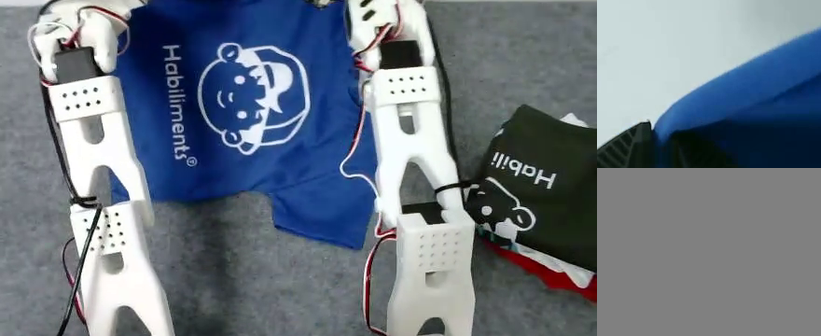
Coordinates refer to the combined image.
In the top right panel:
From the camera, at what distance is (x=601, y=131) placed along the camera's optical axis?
329 mm

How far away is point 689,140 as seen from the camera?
0.398 feet

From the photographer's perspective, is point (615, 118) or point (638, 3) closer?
point (638, 3)

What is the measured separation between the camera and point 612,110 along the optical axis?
313 millimetres

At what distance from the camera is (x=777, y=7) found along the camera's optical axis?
11.20 inches

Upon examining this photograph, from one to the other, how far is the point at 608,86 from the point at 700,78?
85 mm

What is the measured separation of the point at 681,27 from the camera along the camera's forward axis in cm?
26.9

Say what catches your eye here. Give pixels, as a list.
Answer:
- blue cotton T-shirt (812,129)

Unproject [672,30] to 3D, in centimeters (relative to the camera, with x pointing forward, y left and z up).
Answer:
(26.8, 2.9, 4.4)

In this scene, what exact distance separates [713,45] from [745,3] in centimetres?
4.6

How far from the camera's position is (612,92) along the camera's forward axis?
11.72 inches

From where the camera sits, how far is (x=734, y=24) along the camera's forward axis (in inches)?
11.13

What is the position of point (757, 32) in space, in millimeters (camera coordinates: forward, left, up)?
(296, -42, 45)

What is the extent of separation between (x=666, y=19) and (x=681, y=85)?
0.249 feet

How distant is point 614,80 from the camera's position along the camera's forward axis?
0.945 ft

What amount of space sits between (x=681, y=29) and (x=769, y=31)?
0.264 ft
